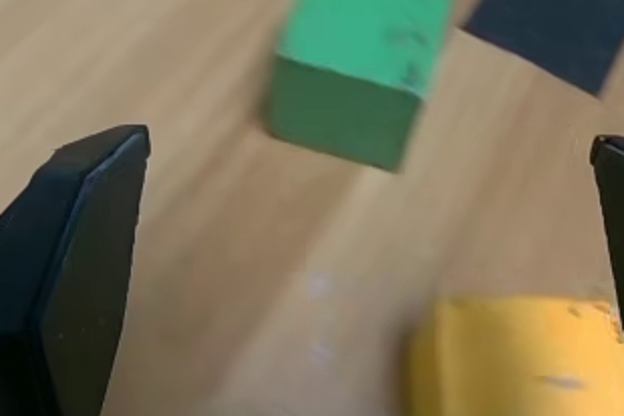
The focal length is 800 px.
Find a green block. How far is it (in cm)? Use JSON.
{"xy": [357, 53], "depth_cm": 19.8}
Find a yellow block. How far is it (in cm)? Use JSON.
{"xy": [536, 368], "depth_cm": 15.9}
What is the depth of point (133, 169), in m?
0.111
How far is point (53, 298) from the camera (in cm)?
7.9
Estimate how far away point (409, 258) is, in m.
0.210
